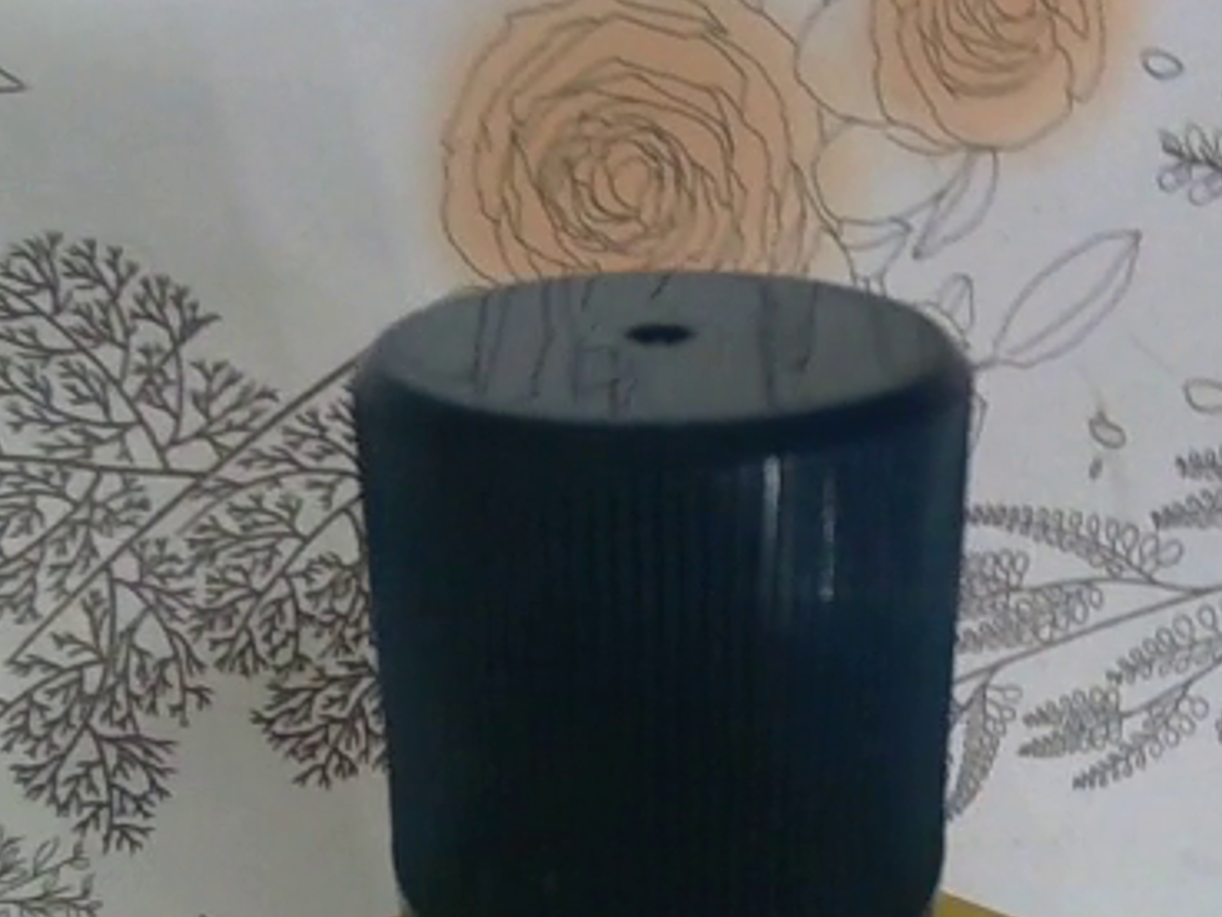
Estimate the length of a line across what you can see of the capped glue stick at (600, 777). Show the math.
Physical span: about 2.2 cm
Edge pixels: (390, 777), (948, 777)
Apparent span = 948 - 390 = 558 px
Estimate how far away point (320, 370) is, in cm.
12.9
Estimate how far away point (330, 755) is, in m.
0.133
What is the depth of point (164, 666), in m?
0.130
